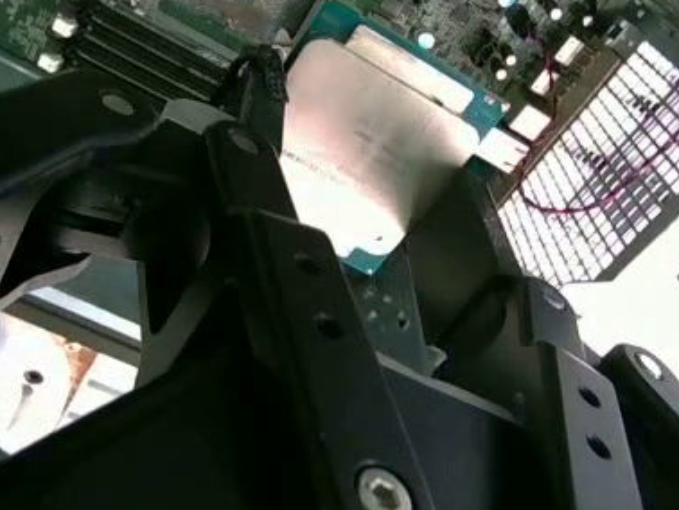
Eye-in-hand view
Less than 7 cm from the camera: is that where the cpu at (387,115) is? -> No
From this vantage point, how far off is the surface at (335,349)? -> Around 7.6 cm
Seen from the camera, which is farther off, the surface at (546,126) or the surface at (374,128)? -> The surface at (546,126)
